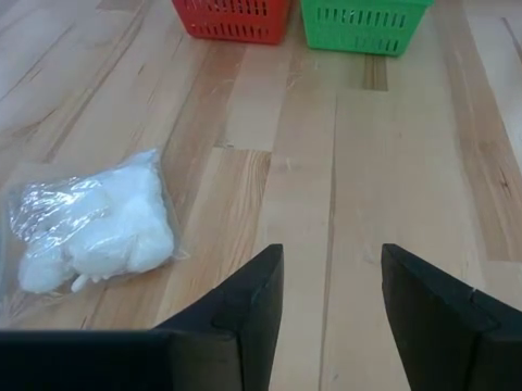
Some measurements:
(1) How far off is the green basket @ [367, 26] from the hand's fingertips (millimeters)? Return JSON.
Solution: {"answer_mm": 257}
